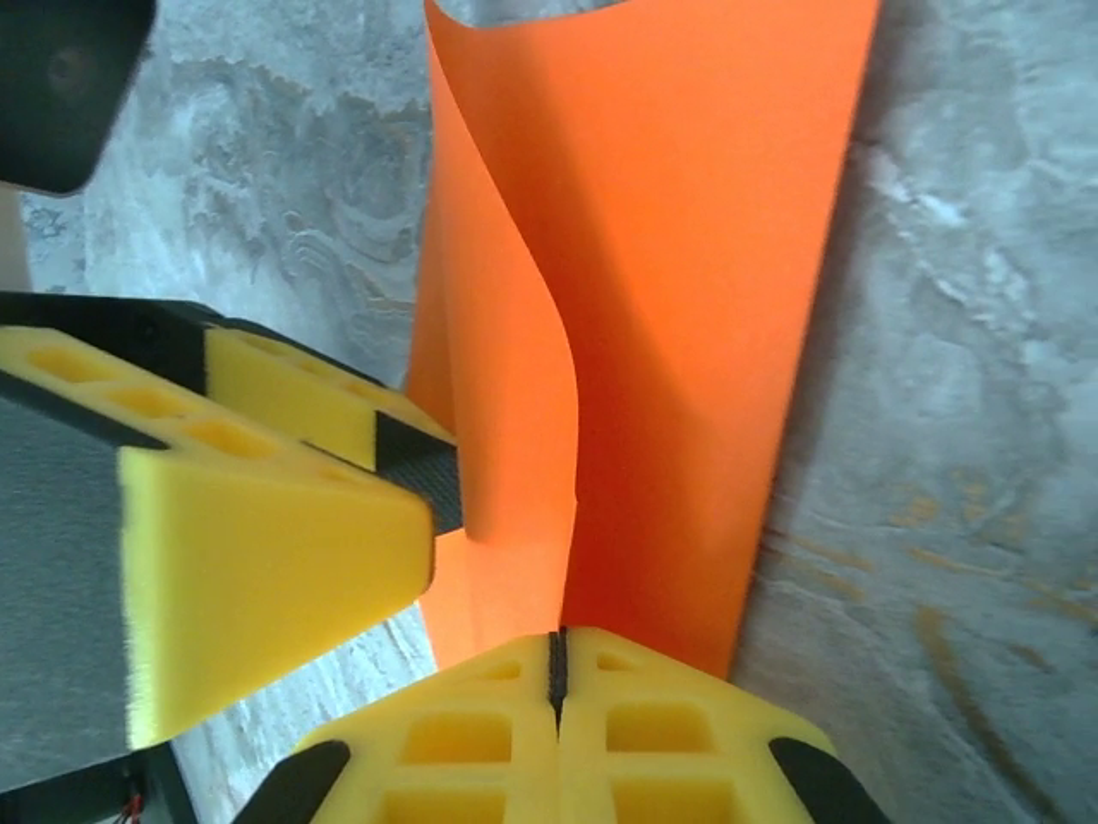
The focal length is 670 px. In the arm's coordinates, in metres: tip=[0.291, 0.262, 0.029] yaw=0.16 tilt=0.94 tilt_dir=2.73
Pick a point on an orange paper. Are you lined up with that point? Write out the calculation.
Orange paper: pixel (639, 153)
Spot straight below the gripper: (630, 641)
Offset right in the image ≈ 0.007 m
Offset up in the image ≈ 0.072 m
Image right, in the arm's axes = (cos(yaw), sin(yaw)) = (cos(0.16), sin(0.16)) = (0.987, 0.159)
Image up, in the arm's axes = (-sin(yaw), cos(yaw)) = (-0.159, 0.987)
Move = offset right × image right + offset up × image up = 0.007 × (0.987, 0.159) + 0.072 × (-0.159, 0.987) = (-0.005, 0.072) m
Target = tip + move = (0.291, 0.262) + (-0.005, 0.072) = (0.286, 0.334) m
Distance to move = √((-0.005)² + 0.072²) = 0.072 m
Lined up (within 0.02 m)? 0.072 ≥ 0.02, so no
